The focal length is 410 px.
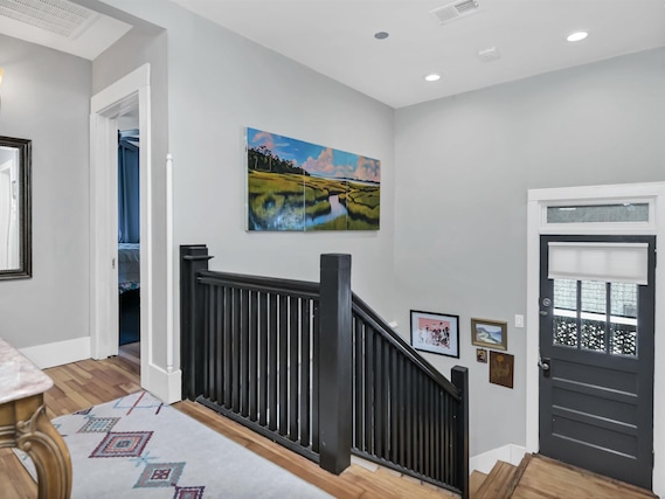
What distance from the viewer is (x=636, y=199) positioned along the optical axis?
153 inches

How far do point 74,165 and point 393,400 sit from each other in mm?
3196

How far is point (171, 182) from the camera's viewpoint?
107 inches

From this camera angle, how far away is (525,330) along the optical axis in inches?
174

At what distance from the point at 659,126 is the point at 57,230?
17.5 ft

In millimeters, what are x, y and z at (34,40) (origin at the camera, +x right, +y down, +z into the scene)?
(-2377, -1667, 3148)

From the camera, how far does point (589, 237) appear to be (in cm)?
414

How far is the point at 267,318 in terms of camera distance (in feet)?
7.67

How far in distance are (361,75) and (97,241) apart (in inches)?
117

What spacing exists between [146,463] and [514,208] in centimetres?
413

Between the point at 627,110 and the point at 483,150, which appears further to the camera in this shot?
the point at 483,150

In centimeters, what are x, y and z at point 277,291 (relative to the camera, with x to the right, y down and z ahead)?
(-31, 24, 227)

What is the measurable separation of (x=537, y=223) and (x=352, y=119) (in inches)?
89.2

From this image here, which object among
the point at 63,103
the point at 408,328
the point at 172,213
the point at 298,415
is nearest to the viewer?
the point at 298,415

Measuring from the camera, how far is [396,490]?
195 cm

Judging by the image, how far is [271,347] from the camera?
7.59 feet

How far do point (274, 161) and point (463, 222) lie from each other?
2483 mm

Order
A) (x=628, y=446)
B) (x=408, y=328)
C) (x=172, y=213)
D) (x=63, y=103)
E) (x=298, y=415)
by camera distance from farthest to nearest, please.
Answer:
(x=408, y=328)
(x=628, y=446)
(x=63, y=103)
(x=172, y=213)
(x=298, y=415)

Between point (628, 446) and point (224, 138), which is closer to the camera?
point (224, 138)

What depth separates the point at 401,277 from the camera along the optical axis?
531 cm

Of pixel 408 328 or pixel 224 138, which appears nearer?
pixel 224 138

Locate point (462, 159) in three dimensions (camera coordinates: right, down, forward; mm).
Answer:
(1516, -1056, 4834)

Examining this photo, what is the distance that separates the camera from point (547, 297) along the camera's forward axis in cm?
435
